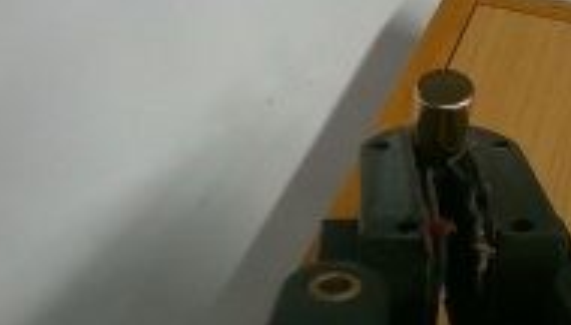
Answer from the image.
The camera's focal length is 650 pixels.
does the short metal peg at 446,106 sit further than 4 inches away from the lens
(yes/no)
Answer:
no
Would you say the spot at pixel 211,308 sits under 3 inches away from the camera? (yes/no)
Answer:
no
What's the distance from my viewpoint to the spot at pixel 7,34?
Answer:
approx. 5.1 inches
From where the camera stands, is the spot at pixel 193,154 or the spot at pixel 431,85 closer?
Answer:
the spot at pixel 431,85
